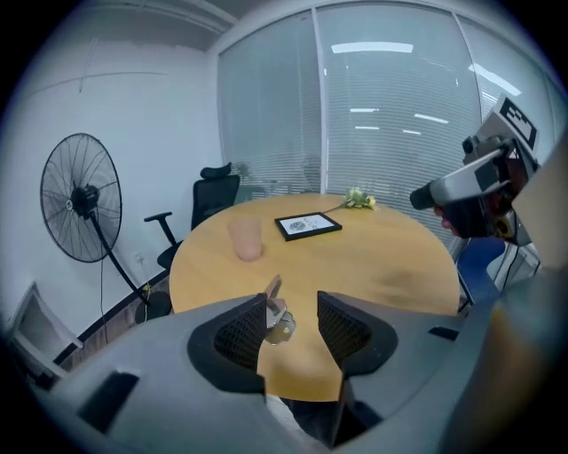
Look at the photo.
range offset point (x=394, y=150) behind point (x=292, y=254):
0.274 metres
lens-to-point (x=194, y=180) distance:
1.168 metres
foreground pick, point (x=196, y=266) vs point (x=300, y=345):
point (x=300, y=345)
point (x=323, y=279) or point (x=192, y=185) farther away:
point (x=192, y=185)
Distance (point (x=194, y=180), point (x=196, y=266)):
1.266 metres
